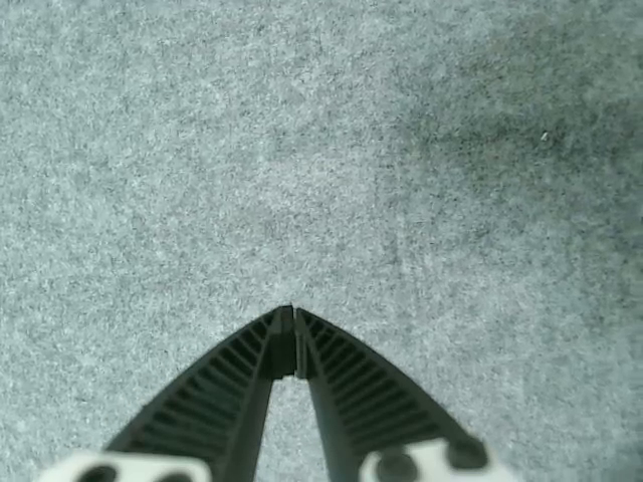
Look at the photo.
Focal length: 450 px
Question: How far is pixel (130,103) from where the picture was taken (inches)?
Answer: That's 10.6 inches.

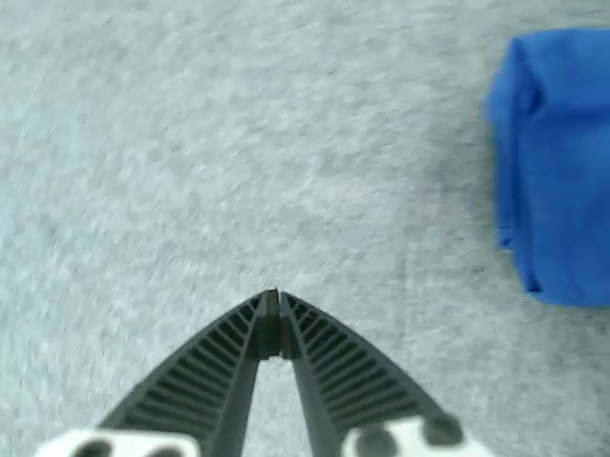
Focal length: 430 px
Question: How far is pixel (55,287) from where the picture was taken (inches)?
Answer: That's 13.4 inches.

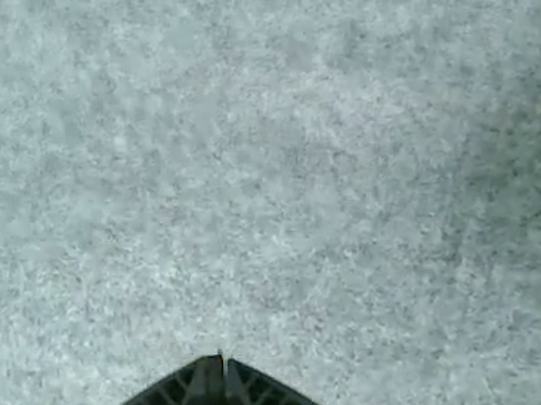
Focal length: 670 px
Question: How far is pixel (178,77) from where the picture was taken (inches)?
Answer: That's 10.7 inches.

